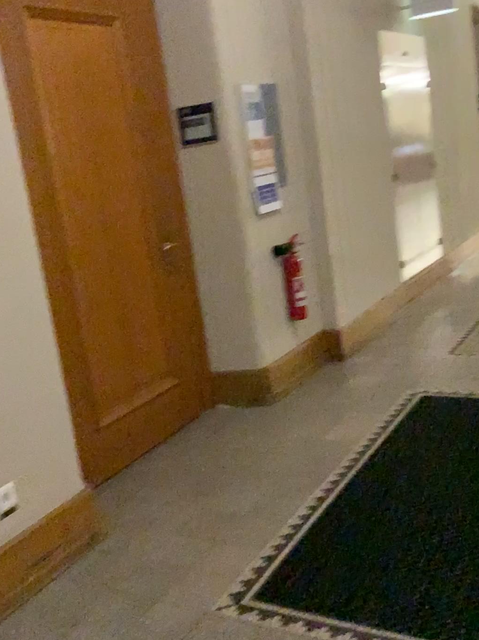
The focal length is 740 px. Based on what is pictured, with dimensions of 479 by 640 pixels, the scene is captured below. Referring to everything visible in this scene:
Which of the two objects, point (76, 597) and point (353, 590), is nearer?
point (353, 590)

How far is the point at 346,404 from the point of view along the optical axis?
13.8 ft

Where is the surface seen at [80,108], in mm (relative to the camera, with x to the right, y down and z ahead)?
(-765, -1013, 3511)

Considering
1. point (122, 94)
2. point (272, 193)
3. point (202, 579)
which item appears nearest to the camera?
point (202, 579)

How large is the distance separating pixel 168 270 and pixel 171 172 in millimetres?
557

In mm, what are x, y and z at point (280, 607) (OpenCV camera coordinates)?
(129, 921, 2425)

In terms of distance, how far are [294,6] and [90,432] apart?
10.3 feet

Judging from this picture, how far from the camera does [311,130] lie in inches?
195

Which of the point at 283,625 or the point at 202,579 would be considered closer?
the point at 283,625

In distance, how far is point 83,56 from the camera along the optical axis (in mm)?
3534

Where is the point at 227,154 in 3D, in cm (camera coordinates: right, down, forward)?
(-7, -93, 415)

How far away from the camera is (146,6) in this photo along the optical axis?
157 inches

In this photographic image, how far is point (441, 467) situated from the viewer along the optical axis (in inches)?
128

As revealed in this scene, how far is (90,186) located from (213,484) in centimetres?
154

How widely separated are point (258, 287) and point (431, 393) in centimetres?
113

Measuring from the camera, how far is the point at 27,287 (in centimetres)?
279

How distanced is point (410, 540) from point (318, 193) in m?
2.80

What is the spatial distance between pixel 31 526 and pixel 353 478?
1.36m

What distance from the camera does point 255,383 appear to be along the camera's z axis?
4363 millimetres

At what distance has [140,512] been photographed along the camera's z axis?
10.6 feet

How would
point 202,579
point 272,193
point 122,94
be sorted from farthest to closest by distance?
point 272,193, point 122,94, point 202,579

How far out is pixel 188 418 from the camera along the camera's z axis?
432 centimetres
